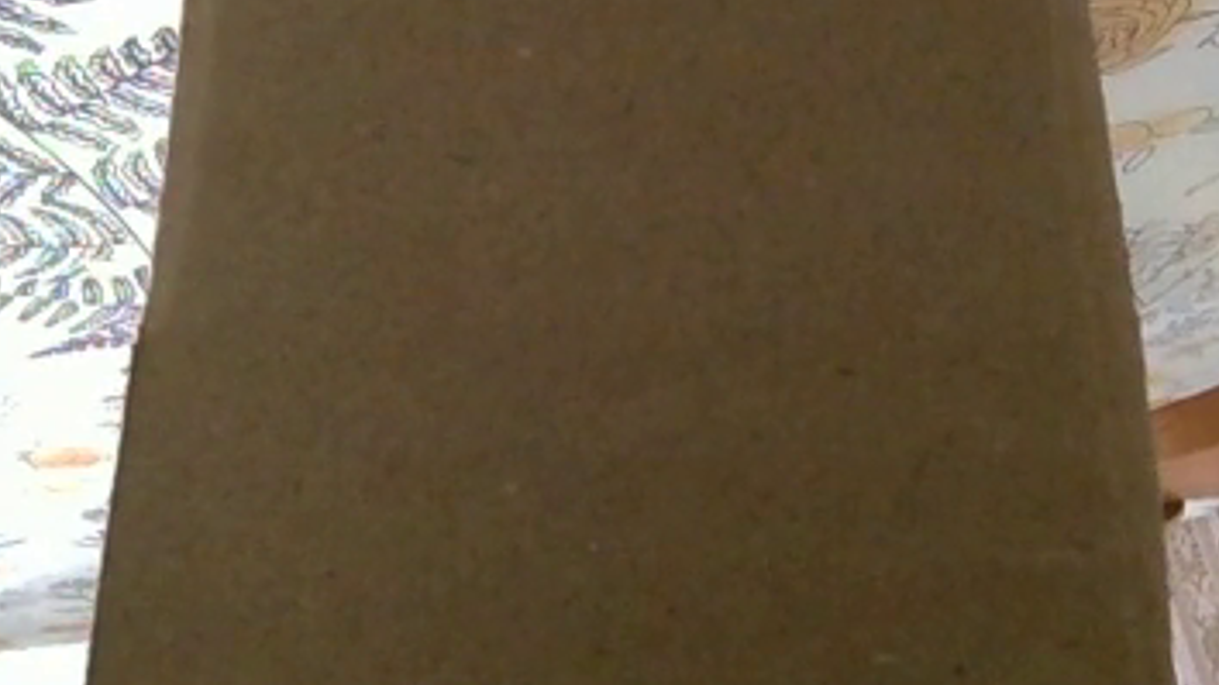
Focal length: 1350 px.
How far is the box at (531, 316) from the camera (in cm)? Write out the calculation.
True size ~ 5.1 cm
Edge pixels: (149, 316), (1131, 316)
Size in the image = 1131 - 149 = 982 px
Distance from the camera = focal length * true size / size in the image = 1350 * 5.1 / 982 = 7.0 cm
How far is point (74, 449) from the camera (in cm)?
28.5
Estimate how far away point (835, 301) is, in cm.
6.9
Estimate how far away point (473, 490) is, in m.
0.068
